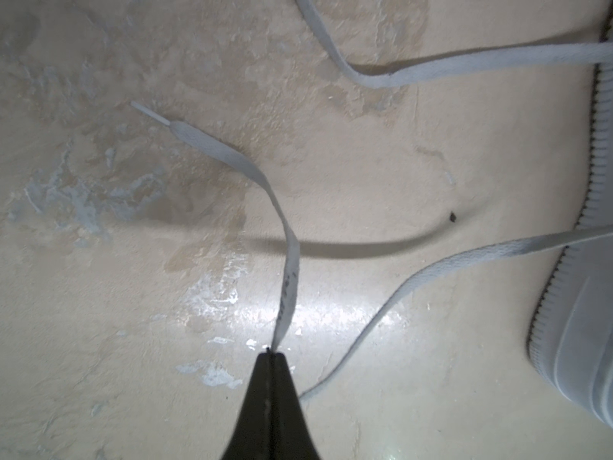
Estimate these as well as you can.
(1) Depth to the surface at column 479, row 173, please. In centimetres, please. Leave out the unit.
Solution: 16.3
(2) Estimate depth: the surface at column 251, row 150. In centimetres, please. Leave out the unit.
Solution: 13.0
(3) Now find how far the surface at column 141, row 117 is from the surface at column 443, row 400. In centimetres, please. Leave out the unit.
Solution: 25.6
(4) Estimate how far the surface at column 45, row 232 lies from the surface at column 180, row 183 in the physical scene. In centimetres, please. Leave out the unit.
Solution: 7.4
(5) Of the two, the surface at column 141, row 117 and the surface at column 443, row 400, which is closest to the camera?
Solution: surface at column 141, row 117
